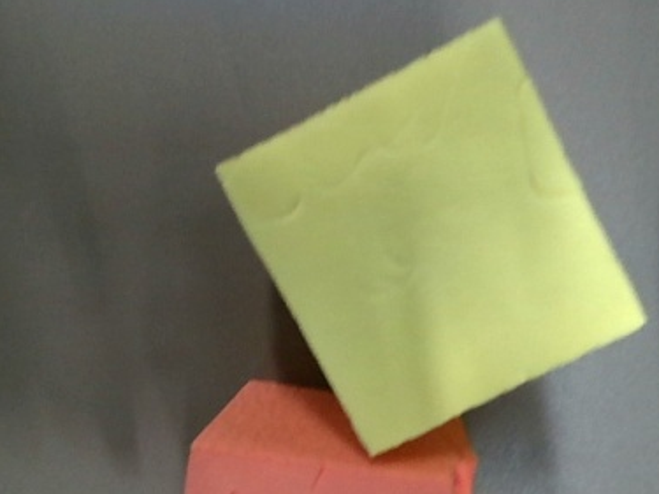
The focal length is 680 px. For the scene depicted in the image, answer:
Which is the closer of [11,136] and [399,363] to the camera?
[399,363]

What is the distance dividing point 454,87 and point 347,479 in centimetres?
7.5

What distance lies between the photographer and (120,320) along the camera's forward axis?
7.48 inches

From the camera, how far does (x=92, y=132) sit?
190mm

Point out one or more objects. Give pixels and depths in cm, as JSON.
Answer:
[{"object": "tilted yellow cube", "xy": [429, 238], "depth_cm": 12.5}]

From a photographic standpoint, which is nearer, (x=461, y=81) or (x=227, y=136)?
(x=461, y=81)

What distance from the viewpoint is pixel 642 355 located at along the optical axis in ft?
0.577

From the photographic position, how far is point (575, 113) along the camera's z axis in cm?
17.8

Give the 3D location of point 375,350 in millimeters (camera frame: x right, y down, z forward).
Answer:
(9, 20, 126)

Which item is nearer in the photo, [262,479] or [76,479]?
[262,479]

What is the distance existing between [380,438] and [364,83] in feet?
0.319

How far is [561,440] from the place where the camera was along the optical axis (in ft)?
0.585

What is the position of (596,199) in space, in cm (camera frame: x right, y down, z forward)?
(7.0, -1.2, 17.7)

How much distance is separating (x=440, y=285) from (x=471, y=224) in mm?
13

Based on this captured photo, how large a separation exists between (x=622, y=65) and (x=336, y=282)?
4.11 inches

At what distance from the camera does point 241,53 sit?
0.611 feet

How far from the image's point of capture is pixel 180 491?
7.44 inches

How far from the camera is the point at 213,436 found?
0.135m
